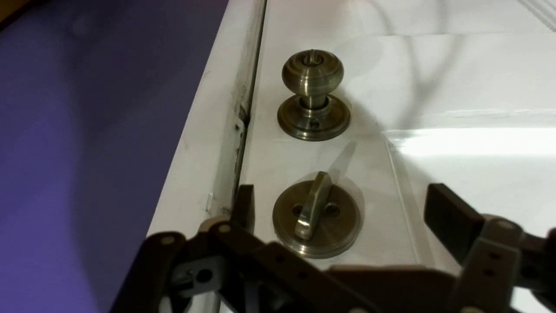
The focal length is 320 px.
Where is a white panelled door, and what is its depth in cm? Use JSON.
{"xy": [499, 174], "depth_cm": 27.4}
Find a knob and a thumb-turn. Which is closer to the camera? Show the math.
Knob: at (312, 80), depth ≈ 25.7 cm
Thumb-turn: at (315, 205), depth ≈ 20.5 cm
Depths: 20.5 < 25.7
Closer to the camera: thumb-turn
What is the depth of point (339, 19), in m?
0.453
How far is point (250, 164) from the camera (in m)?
0.268
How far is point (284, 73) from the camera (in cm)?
26.7
